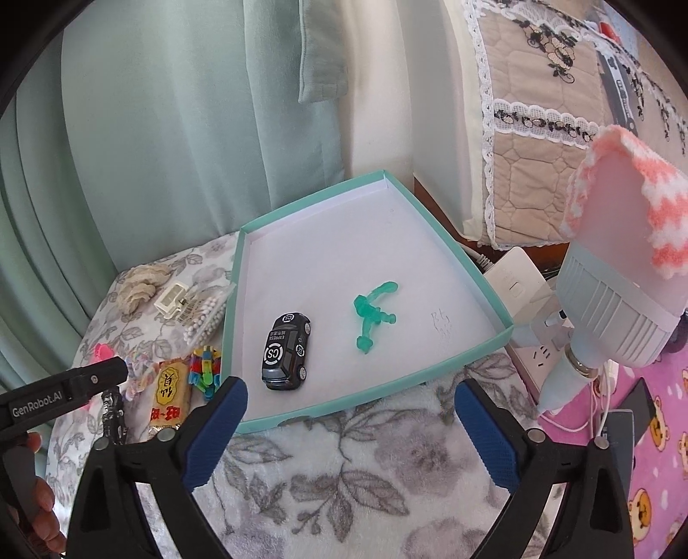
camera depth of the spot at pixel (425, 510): 13cm
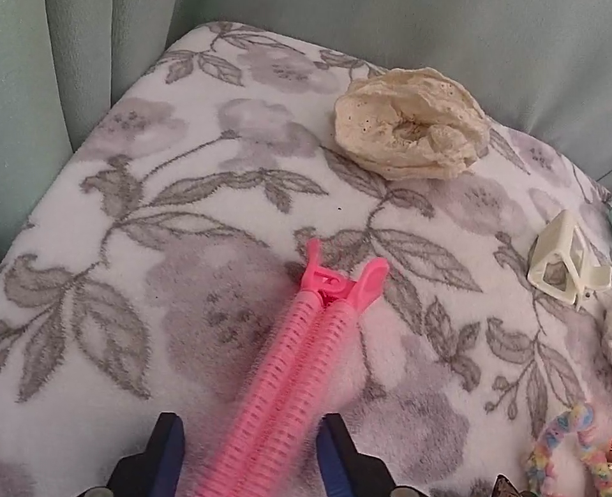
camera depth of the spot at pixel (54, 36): 14cm
